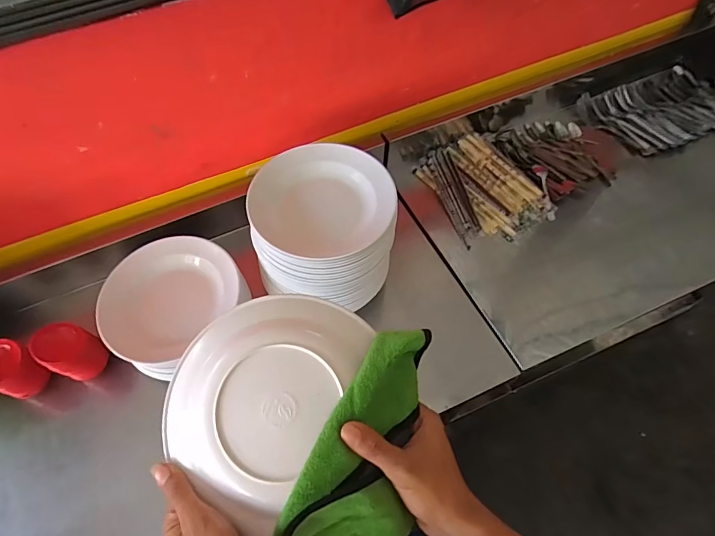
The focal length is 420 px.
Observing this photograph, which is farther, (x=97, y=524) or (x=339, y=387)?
(x=97, y=524)

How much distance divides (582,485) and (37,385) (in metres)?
1.50

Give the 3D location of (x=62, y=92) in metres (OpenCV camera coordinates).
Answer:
(-0.398, -0.237, 0.526)

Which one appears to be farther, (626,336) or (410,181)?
(626,336)

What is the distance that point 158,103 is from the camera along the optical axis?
0.59 meters

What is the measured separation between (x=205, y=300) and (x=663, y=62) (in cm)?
130.6

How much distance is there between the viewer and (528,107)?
1.06 metres

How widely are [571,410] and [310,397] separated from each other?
4.574 feet

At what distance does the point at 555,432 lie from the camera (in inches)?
56.78

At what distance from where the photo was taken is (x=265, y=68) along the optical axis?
62.5 centimetres

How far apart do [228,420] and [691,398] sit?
1872 millimetres

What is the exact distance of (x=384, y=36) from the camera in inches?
27.19

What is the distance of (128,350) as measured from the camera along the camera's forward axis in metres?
0.60

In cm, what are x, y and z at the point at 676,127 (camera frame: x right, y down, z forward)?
(68.0, -30.3, 98.0)

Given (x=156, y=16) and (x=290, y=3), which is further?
(x=290, y=3)

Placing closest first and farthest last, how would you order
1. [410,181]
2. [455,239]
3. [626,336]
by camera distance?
[455,239] < [410,181] < [626,336]

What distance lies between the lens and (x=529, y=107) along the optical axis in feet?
3.48

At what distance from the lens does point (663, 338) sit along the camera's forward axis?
1717 millimetres

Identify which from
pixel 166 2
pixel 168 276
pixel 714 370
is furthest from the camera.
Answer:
pixel 714 370

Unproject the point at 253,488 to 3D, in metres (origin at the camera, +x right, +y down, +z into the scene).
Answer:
(-0.086, 0.181, 0.336)

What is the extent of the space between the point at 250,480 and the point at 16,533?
1.615 ft

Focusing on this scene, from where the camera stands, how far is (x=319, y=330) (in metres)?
0.39

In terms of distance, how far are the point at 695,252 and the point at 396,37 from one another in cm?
67.0
